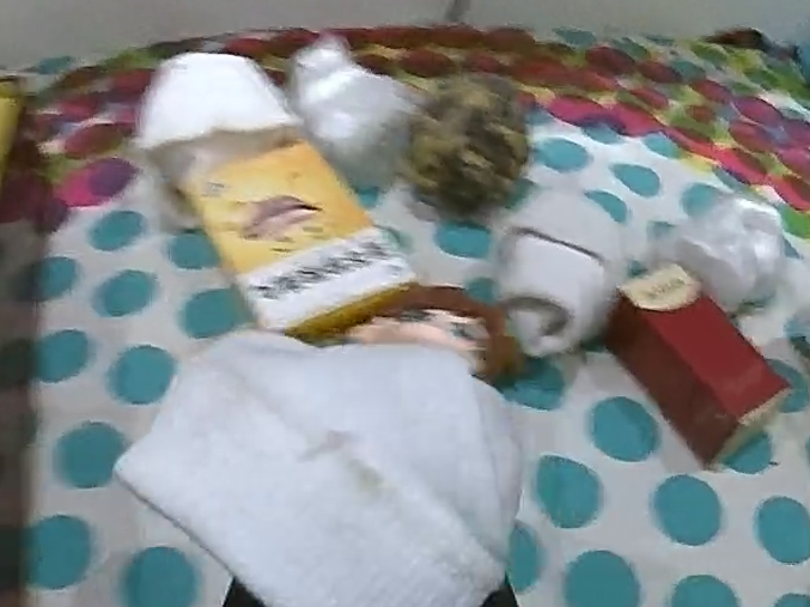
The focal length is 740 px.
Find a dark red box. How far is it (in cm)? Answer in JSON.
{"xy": [710, 380], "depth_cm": 20.8}
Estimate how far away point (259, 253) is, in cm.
23.7
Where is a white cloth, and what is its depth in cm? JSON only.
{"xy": [351, 483], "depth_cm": 9.7}
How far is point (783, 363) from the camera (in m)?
0.25
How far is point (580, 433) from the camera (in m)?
0.23
